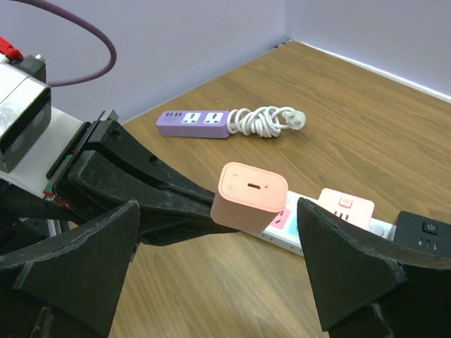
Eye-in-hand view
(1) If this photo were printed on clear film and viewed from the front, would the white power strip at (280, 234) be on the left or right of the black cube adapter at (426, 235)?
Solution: Left.
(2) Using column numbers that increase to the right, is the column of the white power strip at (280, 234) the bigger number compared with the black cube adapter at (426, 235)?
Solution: No.
